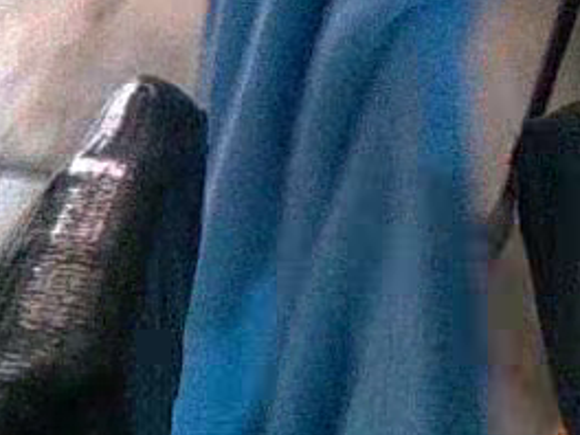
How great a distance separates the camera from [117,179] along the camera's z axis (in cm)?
7.4

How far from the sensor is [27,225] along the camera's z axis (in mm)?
70

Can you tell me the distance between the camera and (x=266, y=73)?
0.129 meters

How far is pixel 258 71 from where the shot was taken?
0.428ft

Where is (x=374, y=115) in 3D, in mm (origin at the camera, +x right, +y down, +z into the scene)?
(10, -12, 105)

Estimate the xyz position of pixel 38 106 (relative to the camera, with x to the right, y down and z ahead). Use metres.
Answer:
(-0.268, -0.118, 0.940)

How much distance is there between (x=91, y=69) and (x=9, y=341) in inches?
37.38

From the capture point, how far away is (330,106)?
0.365 feet

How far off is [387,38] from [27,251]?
2.04 inches

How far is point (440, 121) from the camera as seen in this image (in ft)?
0.312

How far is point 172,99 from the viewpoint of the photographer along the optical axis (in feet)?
0.316

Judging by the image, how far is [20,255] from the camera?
0.067m

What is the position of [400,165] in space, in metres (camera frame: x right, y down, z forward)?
(0.012, -0.006, 0.098)

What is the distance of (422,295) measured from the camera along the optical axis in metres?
0.093
